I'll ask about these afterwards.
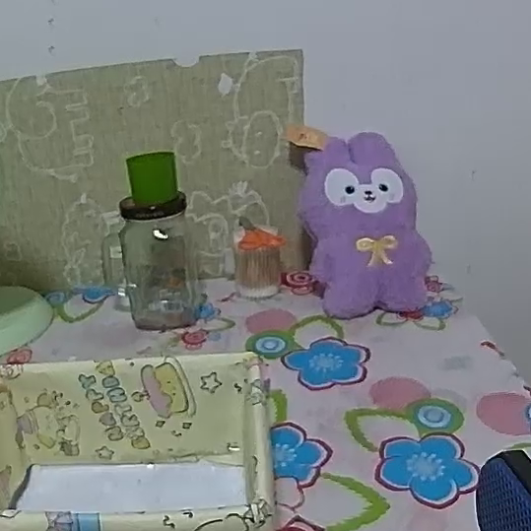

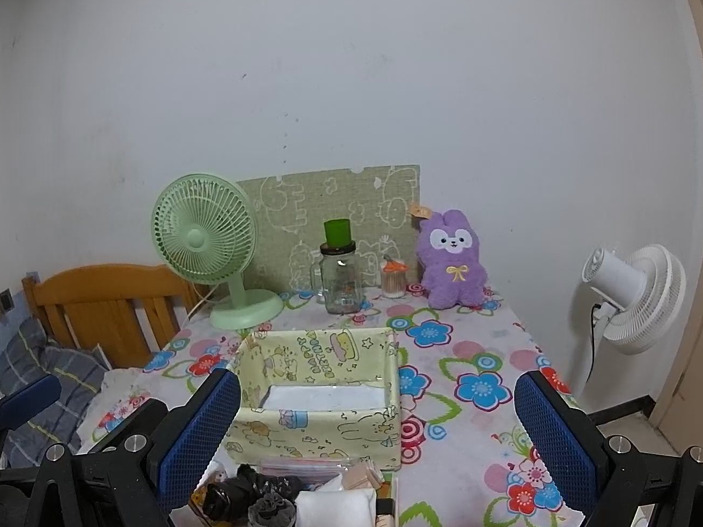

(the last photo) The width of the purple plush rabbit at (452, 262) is five inches.
